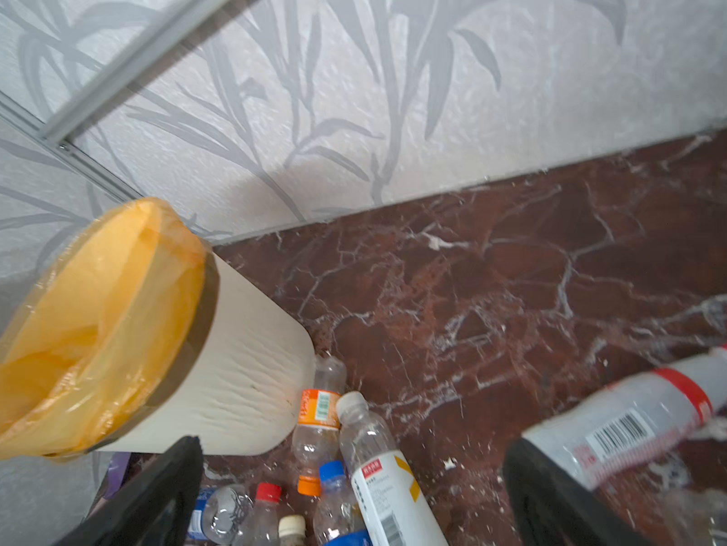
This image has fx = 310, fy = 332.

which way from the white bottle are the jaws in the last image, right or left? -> left
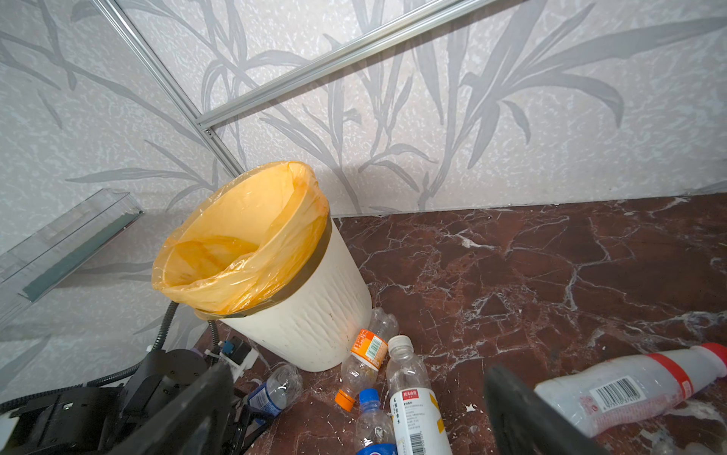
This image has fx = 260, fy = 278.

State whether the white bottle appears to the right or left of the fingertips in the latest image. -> right
